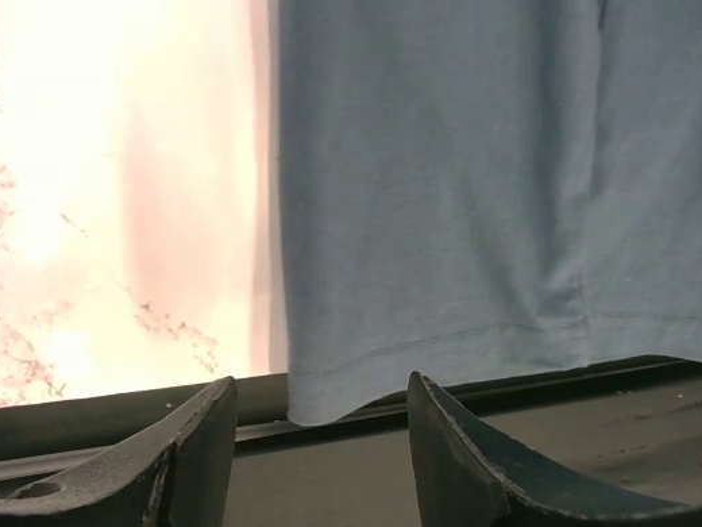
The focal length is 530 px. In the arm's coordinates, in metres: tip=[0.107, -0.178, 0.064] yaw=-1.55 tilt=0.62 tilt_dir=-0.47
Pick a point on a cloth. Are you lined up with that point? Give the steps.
Cloth: at (513, 176)
Going straight down, the gripper lands at: (271, 326)
Offset right in the image ~ 0.098 m
Offset up in the image ~ 0.053 m
Image right, in the arm's axes = (cos(yaw), sin(yaw)) = (cos(-1.55), sin(-1.55)) = (0.021, -1.000)
Image up, in the arm's axes = (-sin(yaw), cos(yaw)) = (1.000, 0.021)
Move = offset right * image right + offset up * image up = 0.098 * (0.021, -1.000) + 0.053 * (1.000, 0.021) = (0.055, -0.097) m
New position = tip + move = (0.107, -0.178) + (0.055, -0.097) = (0.162, -0.275) m
Distance to move = sqrt(0.055**2 + (-0.097)**2) = 0.112 m
Lined up (within 0.02 m)? 0.112 >= 0.02, so no
